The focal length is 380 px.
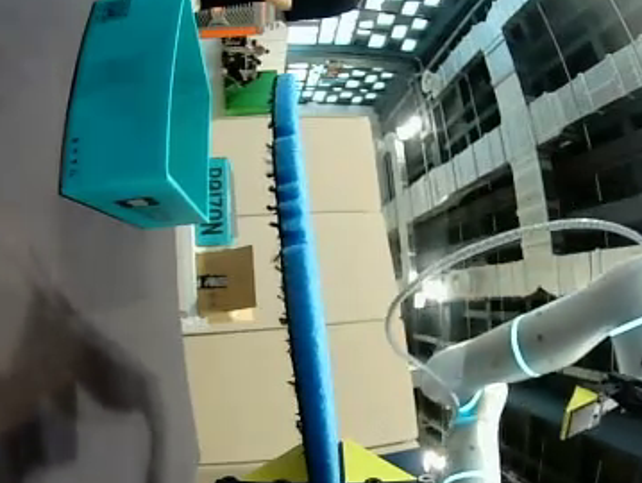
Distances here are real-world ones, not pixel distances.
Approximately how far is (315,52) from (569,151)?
217.41 inches

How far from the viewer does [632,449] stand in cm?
306.8

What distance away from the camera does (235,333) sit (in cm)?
222.8

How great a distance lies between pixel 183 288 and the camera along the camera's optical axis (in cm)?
151.7

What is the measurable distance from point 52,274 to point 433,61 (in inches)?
344.69

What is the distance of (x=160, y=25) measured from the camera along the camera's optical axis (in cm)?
40.0

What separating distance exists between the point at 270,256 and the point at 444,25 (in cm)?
715.3

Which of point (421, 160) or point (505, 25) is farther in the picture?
point (421, 160)

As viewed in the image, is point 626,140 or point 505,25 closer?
point 626,140

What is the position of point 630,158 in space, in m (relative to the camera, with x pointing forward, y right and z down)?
(3.682, 4.029, -1.292)

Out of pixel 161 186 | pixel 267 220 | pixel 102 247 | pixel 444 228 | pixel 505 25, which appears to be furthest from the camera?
pixel 444 228

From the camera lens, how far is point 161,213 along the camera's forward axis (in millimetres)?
583

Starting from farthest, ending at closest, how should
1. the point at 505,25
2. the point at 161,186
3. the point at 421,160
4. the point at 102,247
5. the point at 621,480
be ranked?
the point at 421,160, the point at 505,25, the point at 621,480, the point at 102,247, the point at 161,186

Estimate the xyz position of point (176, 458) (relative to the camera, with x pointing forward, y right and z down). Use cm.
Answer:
(71.9, -34.1, 48.7)

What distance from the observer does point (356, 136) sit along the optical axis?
2800 mm

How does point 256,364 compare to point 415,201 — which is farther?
point 415,201

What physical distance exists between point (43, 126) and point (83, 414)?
338 millimetres

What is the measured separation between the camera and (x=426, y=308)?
7.843 metres

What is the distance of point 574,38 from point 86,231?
6223 mm

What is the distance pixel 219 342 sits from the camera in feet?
7.179

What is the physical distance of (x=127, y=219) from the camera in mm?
583

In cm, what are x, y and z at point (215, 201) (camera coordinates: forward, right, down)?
(163.5, -46.7, -18.6)

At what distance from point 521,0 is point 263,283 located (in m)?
6.286
